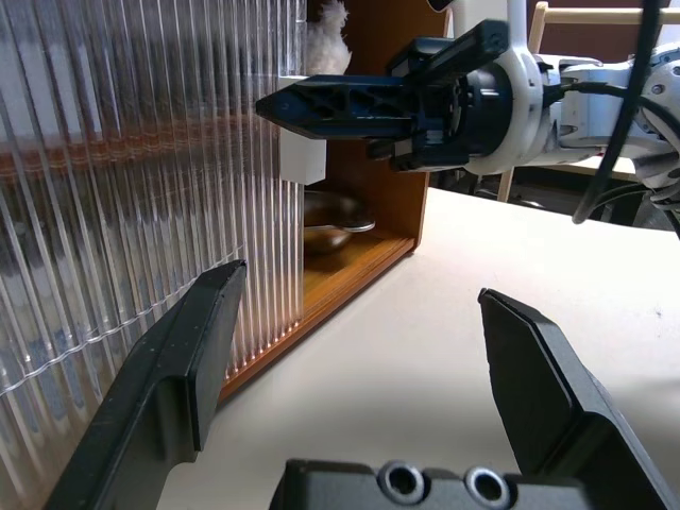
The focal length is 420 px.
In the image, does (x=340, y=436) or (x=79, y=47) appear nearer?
(x=79, y=47)

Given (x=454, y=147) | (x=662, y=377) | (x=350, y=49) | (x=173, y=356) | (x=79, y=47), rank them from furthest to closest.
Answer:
(x=350, y=49) > (x=662, y=377) > (x=454, y=147) > (x=79, y=47) > (x=173, y=356)

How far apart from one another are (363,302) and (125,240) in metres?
0.240

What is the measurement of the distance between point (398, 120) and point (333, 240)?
0.780 ft

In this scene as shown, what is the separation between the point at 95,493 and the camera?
0.179 feet

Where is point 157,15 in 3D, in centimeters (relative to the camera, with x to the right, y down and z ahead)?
(-7.1, -9.4, 16.2)

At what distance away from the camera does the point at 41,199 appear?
0.485 ft

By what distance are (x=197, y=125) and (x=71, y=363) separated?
0.385 ft

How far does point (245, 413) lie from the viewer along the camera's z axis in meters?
0.266

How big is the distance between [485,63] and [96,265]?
17.5cm

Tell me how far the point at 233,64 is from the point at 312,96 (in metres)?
0.047

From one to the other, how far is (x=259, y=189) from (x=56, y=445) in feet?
0.508

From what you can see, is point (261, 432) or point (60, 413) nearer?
point (60, 413)

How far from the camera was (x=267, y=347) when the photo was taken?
28.9 cm

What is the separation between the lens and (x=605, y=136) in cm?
21.2

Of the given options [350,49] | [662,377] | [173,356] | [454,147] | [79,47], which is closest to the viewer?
[173,356]

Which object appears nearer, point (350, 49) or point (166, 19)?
point (166, 19)

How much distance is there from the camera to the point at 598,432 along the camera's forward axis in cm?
6.8

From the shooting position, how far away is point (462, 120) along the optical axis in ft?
0.621

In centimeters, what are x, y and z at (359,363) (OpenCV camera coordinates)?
(1.5, 8.0, 31.2)

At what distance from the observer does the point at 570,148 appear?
22.5cm

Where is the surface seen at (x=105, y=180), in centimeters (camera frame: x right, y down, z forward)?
(-9.3, -3.0, 16.5)

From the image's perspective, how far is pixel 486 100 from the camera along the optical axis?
7.57 inches
